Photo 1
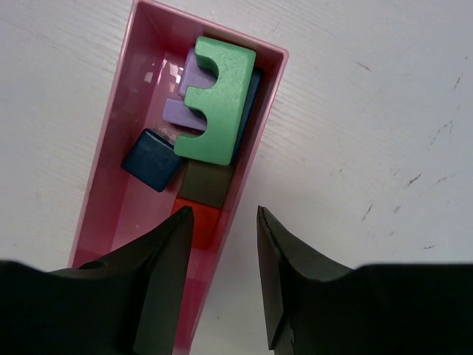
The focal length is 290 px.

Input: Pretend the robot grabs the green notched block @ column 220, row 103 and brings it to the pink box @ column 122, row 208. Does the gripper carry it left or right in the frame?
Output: Left.
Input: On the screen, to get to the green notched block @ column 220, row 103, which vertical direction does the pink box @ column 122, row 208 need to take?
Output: Up.
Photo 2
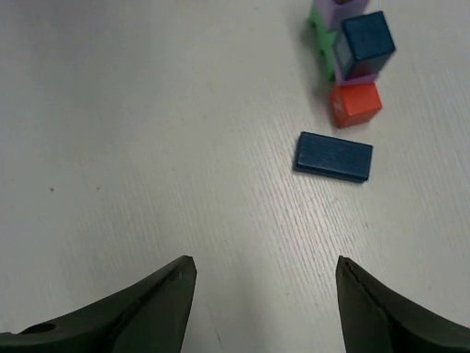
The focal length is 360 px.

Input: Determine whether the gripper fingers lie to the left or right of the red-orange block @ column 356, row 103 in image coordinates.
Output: Left.
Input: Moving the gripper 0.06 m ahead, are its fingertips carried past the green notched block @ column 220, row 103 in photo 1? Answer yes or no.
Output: Yes.
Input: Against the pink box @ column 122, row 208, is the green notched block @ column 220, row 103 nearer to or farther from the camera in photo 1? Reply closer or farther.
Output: Closer.
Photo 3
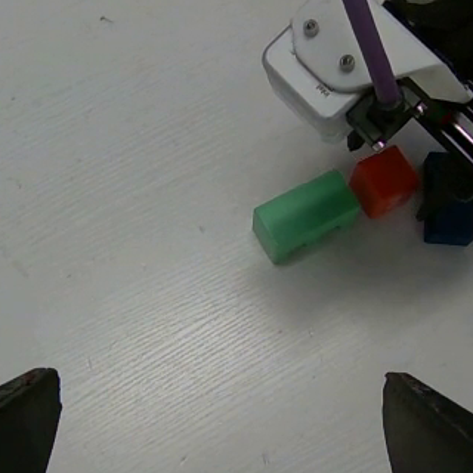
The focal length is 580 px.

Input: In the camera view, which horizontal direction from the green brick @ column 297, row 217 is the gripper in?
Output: Left.
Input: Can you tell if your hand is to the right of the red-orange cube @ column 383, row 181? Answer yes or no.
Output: No.
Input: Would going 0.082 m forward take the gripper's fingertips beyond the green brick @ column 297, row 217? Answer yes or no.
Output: No.
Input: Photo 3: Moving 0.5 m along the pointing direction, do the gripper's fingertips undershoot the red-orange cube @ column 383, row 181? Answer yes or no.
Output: No.
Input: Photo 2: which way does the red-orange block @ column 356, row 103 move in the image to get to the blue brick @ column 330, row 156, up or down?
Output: Down.
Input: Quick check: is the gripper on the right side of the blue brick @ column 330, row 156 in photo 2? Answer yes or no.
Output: No.
